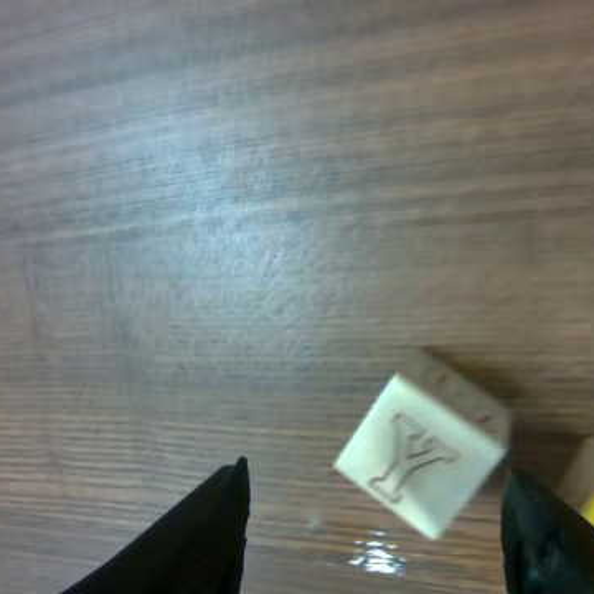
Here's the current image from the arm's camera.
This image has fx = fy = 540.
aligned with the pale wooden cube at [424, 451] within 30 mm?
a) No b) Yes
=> b) Yes
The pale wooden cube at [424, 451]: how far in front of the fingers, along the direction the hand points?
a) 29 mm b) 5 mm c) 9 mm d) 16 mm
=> a) 29 mm
